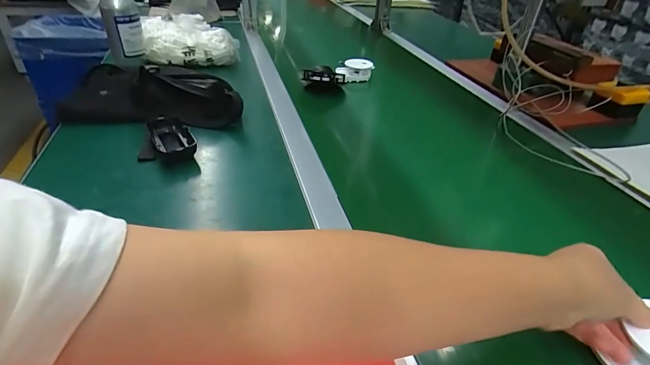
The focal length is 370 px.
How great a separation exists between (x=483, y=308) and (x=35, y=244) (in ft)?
0.821

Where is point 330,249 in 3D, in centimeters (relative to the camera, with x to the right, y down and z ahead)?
(0.3, 3.9, 21.3)

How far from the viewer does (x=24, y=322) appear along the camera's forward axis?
135mm

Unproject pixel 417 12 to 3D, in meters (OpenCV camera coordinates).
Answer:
(0.402, -0.735, 1.599)

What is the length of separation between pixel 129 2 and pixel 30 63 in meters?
1.182

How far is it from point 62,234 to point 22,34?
2.007m

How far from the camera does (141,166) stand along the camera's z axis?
20.96 inches

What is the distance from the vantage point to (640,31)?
1677 mm

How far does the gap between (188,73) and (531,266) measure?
629 mm

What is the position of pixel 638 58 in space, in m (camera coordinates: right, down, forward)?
(1.468, -0.581, 1.729)

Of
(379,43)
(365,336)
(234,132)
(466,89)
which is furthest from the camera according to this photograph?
(379,43)

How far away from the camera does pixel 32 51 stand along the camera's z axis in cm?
161.5

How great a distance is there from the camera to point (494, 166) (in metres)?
0.914

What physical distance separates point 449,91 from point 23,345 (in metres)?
0.824

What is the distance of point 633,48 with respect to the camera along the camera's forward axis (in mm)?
1722

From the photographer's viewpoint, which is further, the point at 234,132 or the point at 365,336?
the point at 234,132

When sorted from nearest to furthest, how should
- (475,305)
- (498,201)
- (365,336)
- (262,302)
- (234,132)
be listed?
(262,302) → (365,336) → (475,305) → (234,132) → (498,201)

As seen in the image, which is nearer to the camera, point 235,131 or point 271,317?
point 271,317

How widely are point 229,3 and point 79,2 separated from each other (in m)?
1.358

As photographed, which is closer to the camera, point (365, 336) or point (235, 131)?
point (365, 336)

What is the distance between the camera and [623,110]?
0.671 m

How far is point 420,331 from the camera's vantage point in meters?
0.228

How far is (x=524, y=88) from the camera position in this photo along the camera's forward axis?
763 mm
